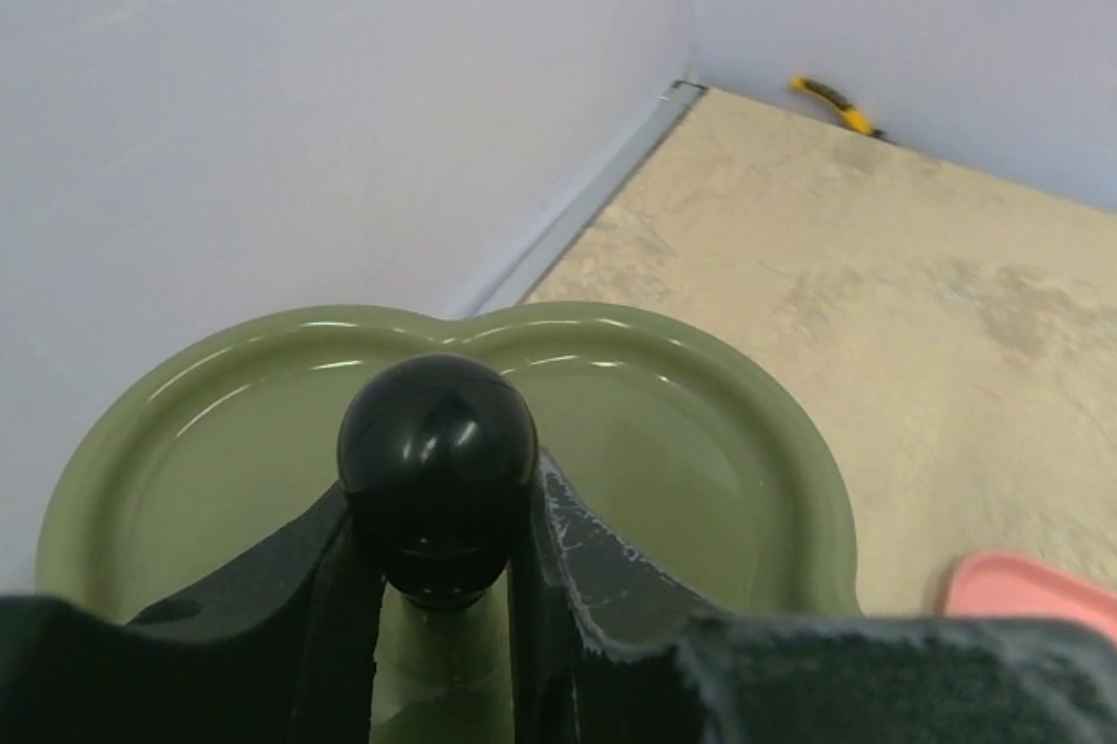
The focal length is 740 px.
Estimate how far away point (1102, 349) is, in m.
0.49
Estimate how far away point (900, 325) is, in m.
0.51
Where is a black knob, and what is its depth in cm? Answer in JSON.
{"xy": [439, 434], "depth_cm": 10.6}
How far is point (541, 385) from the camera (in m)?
0.20
